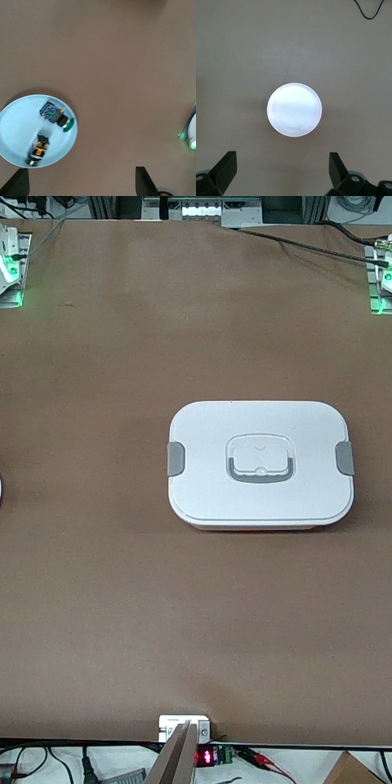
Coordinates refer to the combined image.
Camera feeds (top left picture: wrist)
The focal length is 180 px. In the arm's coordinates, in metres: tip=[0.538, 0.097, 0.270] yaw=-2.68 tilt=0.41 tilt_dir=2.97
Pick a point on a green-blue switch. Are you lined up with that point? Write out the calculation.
Green-blue switch: at (56, 115)
Where the gripper would land: (50, 95)
Offset right in the picture ≈ 0.007 m
Offset up in the picture ≈ -0.045 m
Picture right, in the arm's axes = (cos(yaw), sin(yaw)) = (cos(-2.68), sin(-2.68)) = (-0.895, -0.445)
Picture up, in the arm's axes = (-sin(yaw), cos(yaw)) = (0.445, -0.895)
Move = offset right × picture right + offset up × picture up = 0.007 × (-0.895, -0.445) + (-0.045) × (0.445, -0.895) = (-0.026, 0.037) m
Goal = tip + move = (0.538, 0.097) + (-0.026, 0.037) = (0.512, 0.134) m
Distance to move = √((-0.026)² + 0.037²) = 0.045 m
Lined up (within 0.02 m)? 0.045 ≥ 0.02, so no
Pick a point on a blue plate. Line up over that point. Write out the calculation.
Blue plate: at (14, 131)
Where the gripper would land: (50, 95)
Offset right in the picture ≈ -0.087 m
Offset up in the picture ≈ -0.078 m
Picture right, in the arm's axes = (cos(yaw), sin(yaw)) = (cos(-2.68), sin(-2.68)) = (-0.895, -0.445)
Picture up, in the arm's axes = (-sin(yaw), cos(yaw)) = (0.445, -0.895)
Move = offset right × picture right + offset up × picture up = -0.087 × (-0.895, -0.445) + (-0.078) × (0.445, -0.895) = (0.043, 0.109) m
Goal = tip + move = (0.538, 0.097) + (0.043, 0.109) = (0.581, 0.206) m
Distance to move = √(0.043² + 0.109²) = 0.117 m
Lined up before moving (within 0.02 m)? 0.117 ≥ 0.02, so no
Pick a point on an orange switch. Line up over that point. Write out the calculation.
Orange switch: at (39, 150)
Where the gripper would land: (50, 95)
Offset right in the picture ≈ -0.037 m
Offset up in the picture ≈ -0.124 m
Picture right, in the arm's axes = (cos(yaw), sin(yaw)) = (cos(-2.68), sin(-2.68)) = (-0.895, -0.445)
Picture up, in the arm's axes = (-sin(yaw), cos(yaw)) = (0.445, -0.895)
Move = offset right × picture right + offset up × picture up = -0.037 × (-0.895, -0.445) + (-0.124) × (0.445, -0.895) = (-0.022, 0.127) m
Goal = tip + move = (0.538, 0.097) + (-0.022, 0.127) = (0.516, 0.224) m
Distance to move = √((-0.022)² + 0.127²) = 0.129 m
Lined up before moving (within 0.02 m)? 0.129 ≥ 0.02, so no
